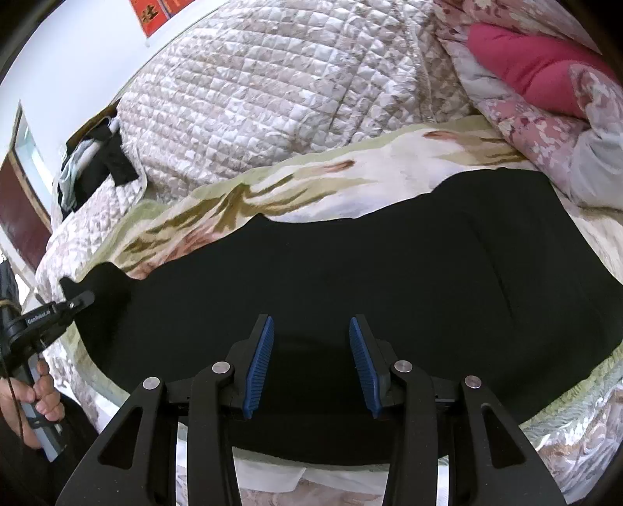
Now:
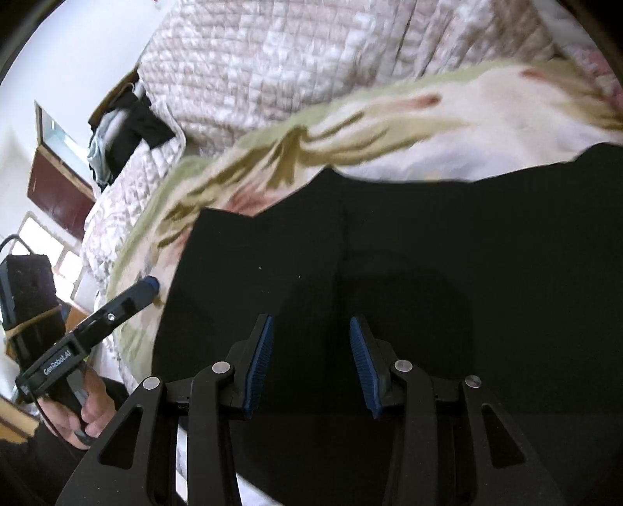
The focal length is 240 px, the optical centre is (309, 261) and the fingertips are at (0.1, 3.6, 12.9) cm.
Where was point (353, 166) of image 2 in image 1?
[279, 215]
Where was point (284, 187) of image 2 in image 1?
[227, 230]
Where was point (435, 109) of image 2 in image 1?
[347, 171]
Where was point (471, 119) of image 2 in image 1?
[371, 177]
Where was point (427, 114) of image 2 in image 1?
[339, 175]
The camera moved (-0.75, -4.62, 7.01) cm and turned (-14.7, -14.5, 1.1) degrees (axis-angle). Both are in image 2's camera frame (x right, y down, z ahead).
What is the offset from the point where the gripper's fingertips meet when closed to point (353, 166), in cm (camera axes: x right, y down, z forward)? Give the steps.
Match in image 1: (279, 215)
Lens distortion: too large to triangulate
Depth: about 21.4 cm
Right of the camera: about 4.2 cm
Down from the camera: about -9.0 cm
Offset = (right, down, depth) - fingertips = (4.2, -9.0, 21.4) - (0.1, 3.6, 12.9) = (4.1, -12.6, 8.5) cm
Between the fingers? no
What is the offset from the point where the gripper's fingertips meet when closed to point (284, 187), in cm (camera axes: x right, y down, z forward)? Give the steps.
Match in image 1: (227, 230)
Lens distortion: too large to triangulate
Depth: about 28.1 cm
Right of the camera: about -3.1 cm
Down from the camera: about -9.0 cm
Offset = (right, down, depth) - fingertips = (-3.1, -9.0, 28.1) - (0.1, 3.6, 12.9) = (-3.2, -12.6, 15.2) cm
Between the fingers? no
